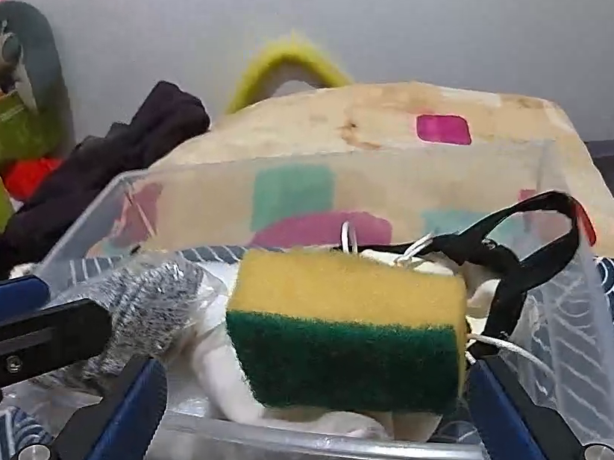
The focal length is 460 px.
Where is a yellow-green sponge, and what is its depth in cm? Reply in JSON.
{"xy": [341, 332], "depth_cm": 12.1}
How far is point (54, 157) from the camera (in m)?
1.617
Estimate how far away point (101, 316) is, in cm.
13.4
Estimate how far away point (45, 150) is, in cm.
155.0
